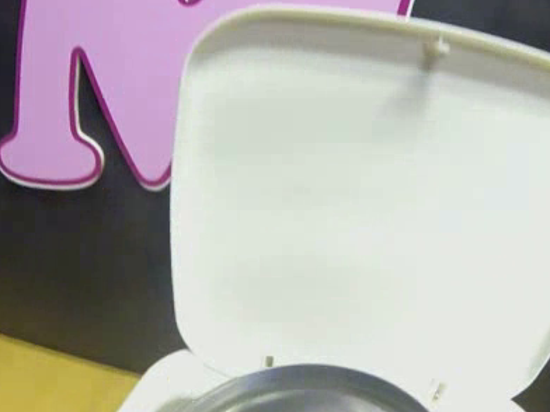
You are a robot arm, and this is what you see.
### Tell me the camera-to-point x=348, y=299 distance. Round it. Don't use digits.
twenty centimetres

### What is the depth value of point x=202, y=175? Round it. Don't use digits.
nineteen centimetres

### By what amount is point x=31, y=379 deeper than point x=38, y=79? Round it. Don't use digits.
twenty centimetres

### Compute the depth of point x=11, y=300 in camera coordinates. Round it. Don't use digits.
forty-nine centimetres

